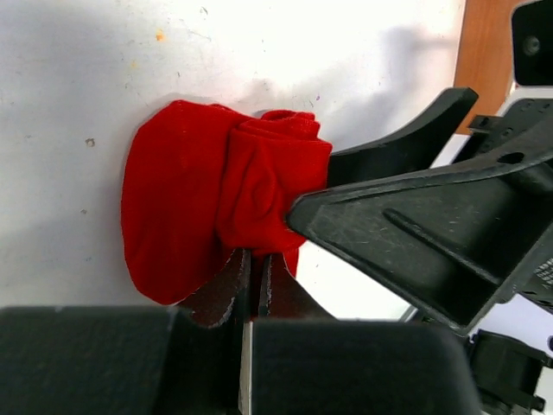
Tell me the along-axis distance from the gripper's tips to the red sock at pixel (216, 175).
12 millimetres
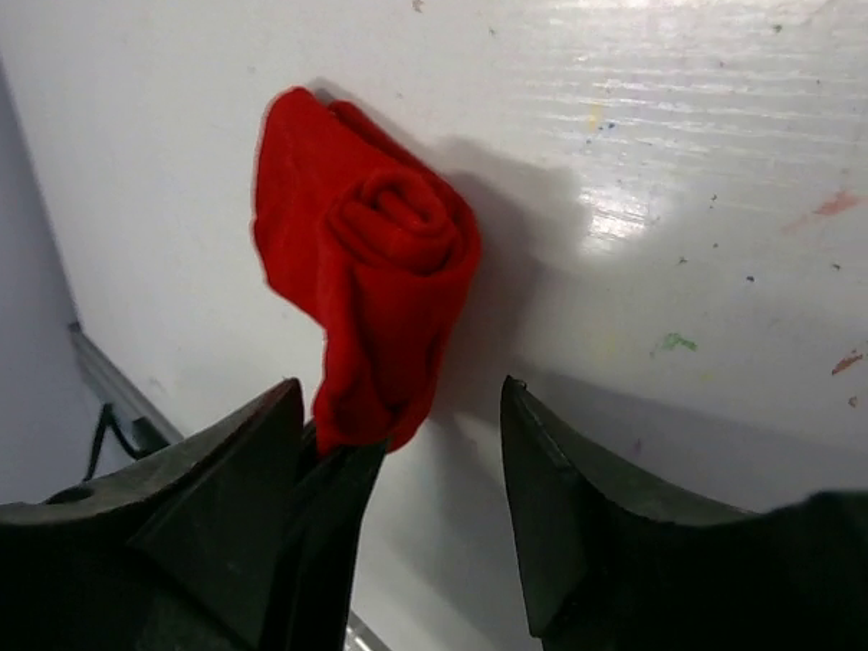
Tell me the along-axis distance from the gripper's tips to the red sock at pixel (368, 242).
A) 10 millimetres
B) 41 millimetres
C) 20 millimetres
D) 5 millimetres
C
